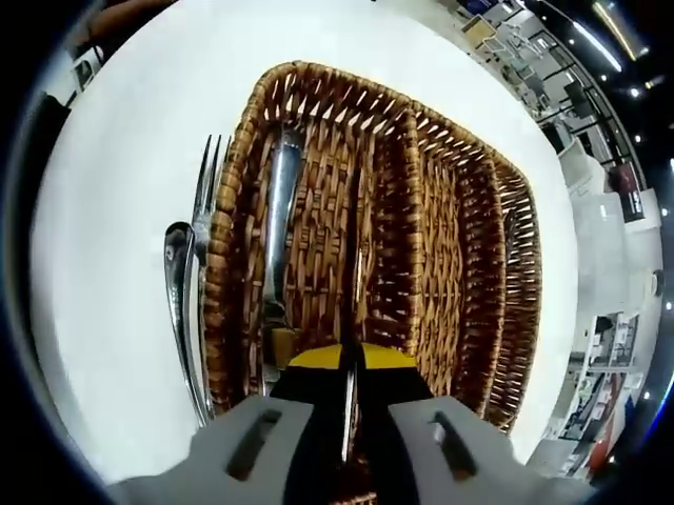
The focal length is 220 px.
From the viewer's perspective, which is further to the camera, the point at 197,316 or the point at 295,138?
the point at 295,138

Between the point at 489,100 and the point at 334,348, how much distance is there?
17.76 inches

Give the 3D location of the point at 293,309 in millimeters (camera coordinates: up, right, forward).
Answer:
(-34, -30, 114)

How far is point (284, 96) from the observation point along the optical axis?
10.2 centimetres

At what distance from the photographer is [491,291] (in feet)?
0.44

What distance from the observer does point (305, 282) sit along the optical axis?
4.68 inches

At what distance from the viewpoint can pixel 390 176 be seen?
0.411ft

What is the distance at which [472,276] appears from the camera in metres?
0.15

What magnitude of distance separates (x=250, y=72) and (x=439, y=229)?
20.1 cm

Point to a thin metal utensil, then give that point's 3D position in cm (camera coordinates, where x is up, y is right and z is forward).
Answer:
(353, 284), at (-2.3, 0.2, 12.8)

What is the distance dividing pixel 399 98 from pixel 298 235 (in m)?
0.10

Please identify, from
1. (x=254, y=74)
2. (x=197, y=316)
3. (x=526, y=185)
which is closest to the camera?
(x=197, y=316)

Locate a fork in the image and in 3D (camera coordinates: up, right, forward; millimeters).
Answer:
(205, 200), at (26, -82, 107)

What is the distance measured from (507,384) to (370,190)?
9.32 inches

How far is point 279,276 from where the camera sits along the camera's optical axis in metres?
0.11

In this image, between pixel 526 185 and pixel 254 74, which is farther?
pixel 526 185

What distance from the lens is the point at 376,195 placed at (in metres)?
0.14

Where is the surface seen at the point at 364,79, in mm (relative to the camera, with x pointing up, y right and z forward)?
(93, 9, 99)

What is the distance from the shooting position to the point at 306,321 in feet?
0.38
